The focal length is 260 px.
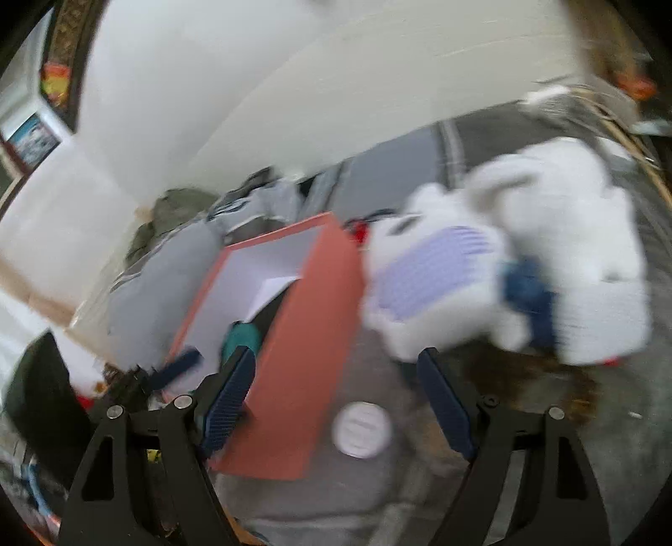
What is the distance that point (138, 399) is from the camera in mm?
152

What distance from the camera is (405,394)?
261mm

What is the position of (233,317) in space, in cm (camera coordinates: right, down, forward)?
(-21.8, 8.8, 53.8)

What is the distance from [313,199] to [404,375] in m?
0.536

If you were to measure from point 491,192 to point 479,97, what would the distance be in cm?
45.6

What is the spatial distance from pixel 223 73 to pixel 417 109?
57.6 cm

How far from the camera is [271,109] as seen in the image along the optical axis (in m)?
0.642

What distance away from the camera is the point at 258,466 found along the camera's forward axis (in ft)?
0.745

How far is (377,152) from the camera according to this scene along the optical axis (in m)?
0.618

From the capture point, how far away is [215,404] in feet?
0.238

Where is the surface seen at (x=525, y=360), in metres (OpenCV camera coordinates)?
(0.193, 0.082, 0.194)

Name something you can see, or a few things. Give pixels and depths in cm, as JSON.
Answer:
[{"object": "grey heart-shaped pillow", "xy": [160, 286], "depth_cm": 44.7}, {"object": "salmon-pink box", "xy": [303, 336], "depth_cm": 29.4}, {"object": "white round tub", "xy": [363, 429], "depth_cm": 24.9}, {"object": "teal case", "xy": [242, 336], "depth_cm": 41.2}]

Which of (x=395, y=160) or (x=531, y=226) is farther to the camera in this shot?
(x=395, y=160)

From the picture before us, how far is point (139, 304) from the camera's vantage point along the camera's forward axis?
1.394 feet

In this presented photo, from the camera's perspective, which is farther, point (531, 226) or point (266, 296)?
point (266, 296)

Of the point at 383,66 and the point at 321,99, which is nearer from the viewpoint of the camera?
the point at 383,66

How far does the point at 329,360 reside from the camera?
0.325 m

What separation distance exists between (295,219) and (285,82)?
0.402 meters
